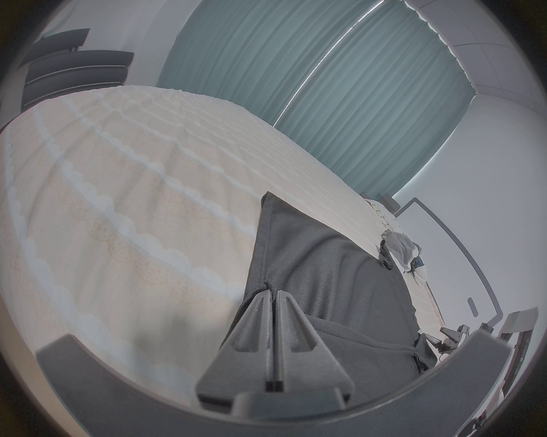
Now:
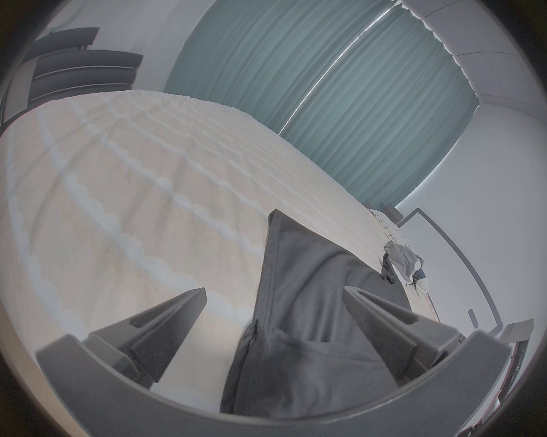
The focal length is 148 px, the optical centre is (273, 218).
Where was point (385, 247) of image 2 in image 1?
[382, 235]
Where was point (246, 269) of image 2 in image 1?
[238, 247]
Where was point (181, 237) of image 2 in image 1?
[172, 216]
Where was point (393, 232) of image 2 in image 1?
[390, 221]
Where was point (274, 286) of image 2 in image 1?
[266, 263]
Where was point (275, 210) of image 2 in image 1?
[268, 192]
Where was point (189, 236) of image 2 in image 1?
[181, 215]
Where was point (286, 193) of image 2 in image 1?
[279, 179]
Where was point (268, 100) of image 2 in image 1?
[262, 92]
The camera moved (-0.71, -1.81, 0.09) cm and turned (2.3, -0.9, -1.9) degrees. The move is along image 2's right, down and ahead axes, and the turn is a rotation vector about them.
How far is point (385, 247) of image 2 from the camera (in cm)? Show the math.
Match in image 1: (382, 235)
Lens distortion: too large to triangulate
Depth ≈ 66.9 cm
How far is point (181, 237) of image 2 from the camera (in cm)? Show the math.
Match in image 1: (172, 216)
Lens distortion: too large to triangulate
Depth ≈ 12.4 cm
